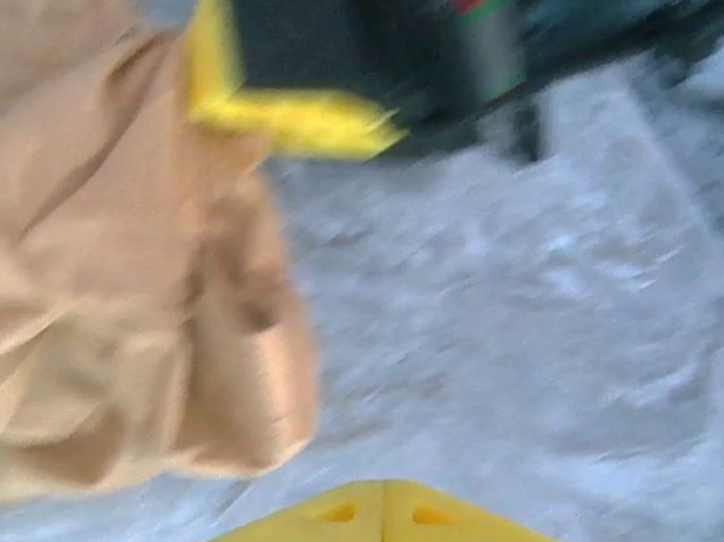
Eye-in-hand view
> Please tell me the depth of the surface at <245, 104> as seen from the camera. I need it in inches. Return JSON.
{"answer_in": 6.9}
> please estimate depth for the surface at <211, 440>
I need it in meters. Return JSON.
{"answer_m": 0.188}
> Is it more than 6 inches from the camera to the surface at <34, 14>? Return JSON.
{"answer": true}
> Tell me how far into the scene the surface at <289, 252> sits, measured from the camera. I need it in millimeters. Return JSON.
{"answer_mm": 294}
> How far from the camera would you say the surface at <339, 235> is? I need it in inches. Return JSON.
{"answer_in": 12.4}
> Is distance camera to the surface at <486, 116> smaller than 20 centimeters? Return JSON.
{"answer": true}
